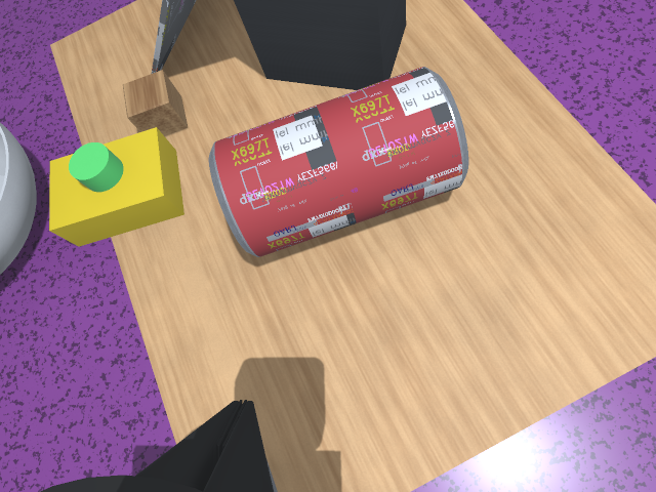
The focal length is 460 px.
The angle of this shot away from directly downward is 24 degrees.
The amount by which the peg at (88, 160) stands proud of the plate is 0.6 inches.
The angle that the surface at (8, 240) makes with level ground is 73 degrees.
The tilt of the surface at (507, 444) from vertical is 89 degrees.
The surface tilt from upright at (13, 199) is 6 degrees.
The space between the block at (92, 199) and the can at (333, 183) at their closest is 1.6 inches.
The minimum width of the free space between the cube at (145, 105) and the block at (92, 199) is 0.5 inches.
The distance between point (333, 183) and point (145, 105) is 6.1 inches.
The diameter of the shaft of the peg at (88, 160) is 1.0 inches.
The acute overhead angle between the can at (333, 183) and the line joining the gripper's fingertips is 17 degrees.
